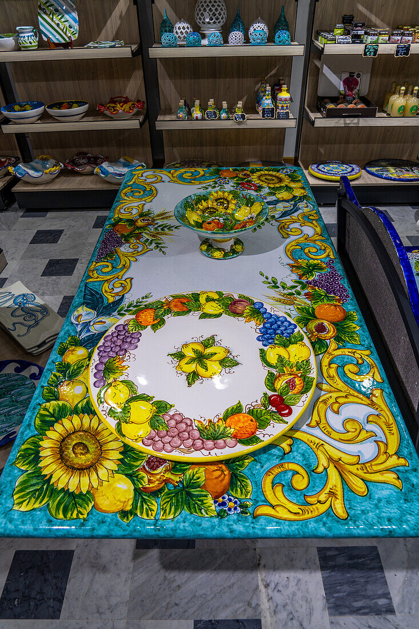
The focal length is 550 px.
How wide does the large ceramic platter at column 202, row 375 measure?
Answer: Probably around 63 centimeters.
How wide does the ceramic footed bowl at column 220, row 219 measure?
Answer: Probably around 36 centimeters.
